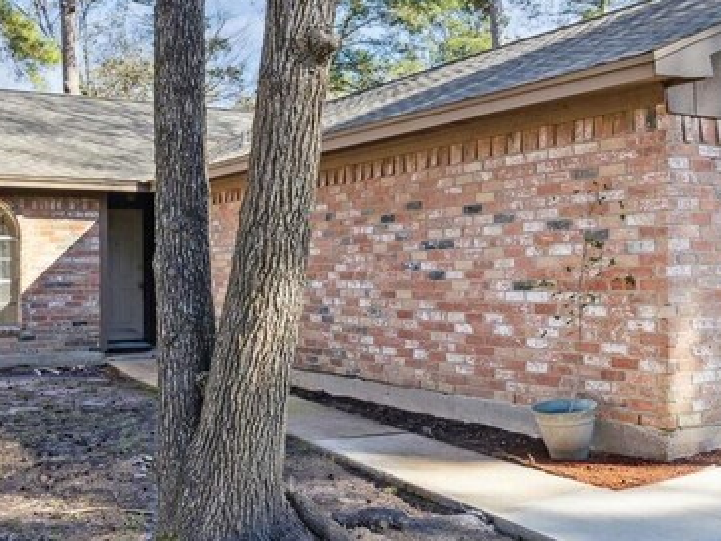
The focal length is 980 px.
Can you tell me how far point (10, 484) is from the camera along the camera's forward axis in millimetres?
5875

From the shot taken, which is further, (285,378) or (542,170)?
(542,170)

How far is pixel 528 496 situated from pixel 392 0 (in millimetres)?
20006

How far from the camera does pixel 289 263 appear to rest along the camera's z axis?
4.01 m

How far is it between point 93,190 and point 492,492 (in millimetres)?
8180

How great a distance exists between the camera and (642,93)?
6342 mm

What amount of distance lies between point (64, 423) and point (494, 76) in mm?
4639

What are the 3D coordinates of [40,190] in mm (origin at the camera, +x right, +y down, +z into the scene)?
(-4057, -1019, 12034)

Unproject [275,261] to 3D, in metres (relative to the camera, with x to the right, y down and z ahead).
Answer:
(-0.36, -0.04, 4.00)

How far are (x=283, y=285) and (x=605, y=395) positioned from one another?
3323 millimetres

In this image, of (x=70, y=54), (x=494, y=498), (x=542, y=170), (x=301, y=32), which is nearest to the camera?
(x=301, y=32)

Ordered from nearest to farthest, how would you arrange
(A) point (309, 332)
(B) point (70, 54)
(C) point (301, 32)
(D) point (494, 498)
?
1. (C) point (301, 32)
2. (D) point (494, 498)
3. (A) point (309, 332)
4. (B) point (70, 54)

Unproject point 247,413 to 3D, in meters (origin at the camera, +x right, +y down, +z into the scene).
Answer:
(-0.47, 0.58, 4.07)

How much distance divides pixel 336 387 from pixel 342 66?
1641 centimetres

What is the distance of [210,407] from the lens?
408 cm

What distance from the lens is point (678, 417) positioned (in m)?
6.28

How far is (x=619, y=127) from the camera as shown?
6.52m

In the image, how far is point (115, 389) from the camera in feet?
33.0

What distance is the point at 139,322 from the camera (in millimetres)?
14057

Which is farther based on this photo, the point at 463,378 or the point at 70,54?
the point at 70,54

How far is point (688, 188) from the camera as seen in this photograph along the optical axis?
20.6ft

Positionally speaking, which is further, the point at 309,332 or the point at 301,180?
the point at 309,332

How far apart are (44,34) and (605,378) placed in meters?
18.2
